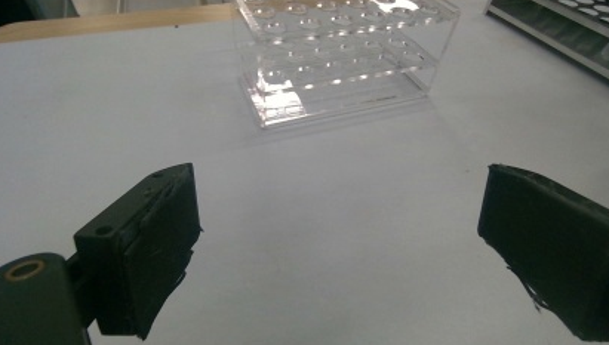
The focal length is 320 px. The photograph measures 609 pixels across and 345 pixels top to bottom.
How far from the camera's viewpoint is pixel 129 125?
242 mm

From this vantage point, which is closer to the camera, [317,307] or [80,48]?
[317,307]

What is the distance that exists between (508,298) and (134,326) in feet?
0.580

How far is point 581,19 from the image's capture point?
31.8 cm

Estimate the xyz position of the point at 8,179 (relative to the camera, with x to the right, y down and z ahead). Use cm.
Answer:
(-18.7, 0.5, 20.2)

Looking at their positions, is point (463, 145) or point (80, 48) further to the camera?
point (80, 48)

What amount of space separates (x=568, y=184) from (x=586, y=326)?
200 mm

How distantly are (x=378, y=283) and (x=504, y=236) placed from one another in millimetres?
91

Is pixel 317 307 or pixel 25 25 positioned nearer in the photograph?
pixel 317 307

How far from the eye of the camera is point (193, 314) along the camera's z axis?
0.502 ft

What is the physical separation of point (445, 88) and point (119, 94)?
28.7 cm

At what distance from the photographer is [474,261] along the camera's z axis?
179 mm

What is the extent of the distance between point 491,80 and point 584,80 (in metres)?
0.098

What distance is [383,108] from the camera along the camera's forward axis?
27.0cm

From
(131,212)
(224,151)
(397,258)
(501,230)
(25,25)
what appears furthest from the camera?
(25,25)

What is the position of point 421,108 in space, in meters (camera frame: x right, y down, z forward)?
(0.100, -0.054, 0.273)

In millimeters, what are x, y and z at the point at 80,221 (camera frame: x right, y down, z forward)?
(-129, 28, 184)

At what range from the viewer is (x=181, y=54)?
0.315 m

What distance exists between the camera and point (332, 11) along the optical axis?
0.751ft

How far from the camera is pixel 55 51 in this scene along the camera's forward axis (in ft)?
1.010

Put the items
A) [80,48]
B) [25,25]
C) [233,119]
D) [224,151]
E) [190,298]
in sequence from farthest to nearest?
1. [25,25]
2. [80,48]
3. [233,119]
4. [224,151]
5. [190,298]

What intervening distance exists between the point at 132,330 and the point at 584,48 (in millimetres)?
441

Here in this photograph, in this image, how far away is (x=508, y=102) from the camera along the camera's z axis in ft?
0.937
